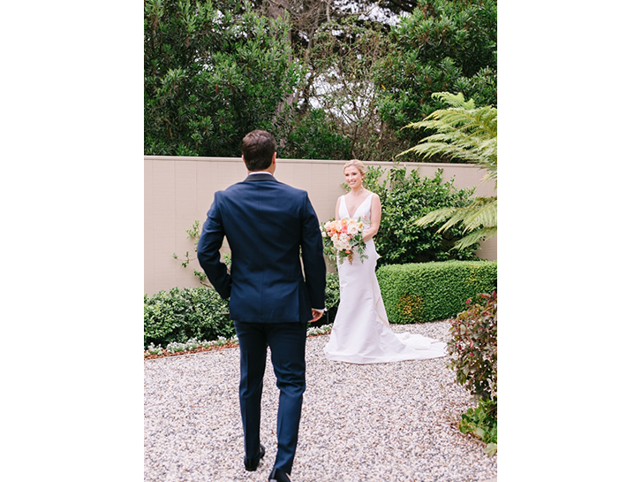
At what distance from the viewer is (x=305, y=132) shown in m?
9.27

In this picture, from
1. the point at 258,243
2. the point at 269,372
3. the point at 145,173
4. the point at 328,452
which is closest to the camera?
the point at 258,243

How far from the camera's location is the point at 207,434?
349cm

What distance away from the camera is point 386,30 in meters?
12.0

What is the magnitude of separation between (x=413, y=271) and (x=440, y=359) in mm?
2050

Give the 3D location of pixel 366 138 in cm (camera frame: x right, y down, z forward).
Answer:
(89, -203, 1047)

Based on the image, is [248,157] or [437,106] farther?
[437,106]

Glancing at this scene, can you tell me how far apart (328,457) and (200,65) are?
6837mm

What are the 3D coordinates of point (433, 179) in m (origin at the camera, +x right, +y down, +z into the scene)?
(1.76, -0.95, 8.26)

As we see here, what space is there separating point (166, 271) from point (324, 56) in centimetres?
613

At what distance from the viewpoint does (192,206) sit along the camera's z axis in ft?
23.9

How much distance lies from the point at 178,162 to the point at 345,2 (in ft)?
22.6

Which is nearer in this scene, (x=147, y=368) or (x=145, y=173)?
(x=147, y=368)

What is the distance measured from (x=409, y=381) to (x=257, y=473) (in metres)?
2.00

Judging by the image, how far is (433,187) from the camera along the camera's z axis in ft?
26.5

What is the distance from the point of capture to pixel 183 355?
223 inches

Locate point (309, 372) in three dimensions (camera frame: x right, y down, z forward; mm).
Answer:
(-107, 1228, 4907)

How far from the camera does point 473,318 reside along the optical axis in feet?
11.1

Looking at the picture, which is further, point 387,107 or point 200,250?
point 387,107

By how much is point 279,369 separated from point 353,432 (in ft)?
3.49

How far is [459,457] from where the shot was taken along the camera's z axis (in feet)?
10.2

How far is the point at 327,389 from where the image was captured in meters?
4.39

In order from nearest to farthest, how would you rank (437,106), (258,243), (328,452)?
(258,243) → (328,452) → (437,106)
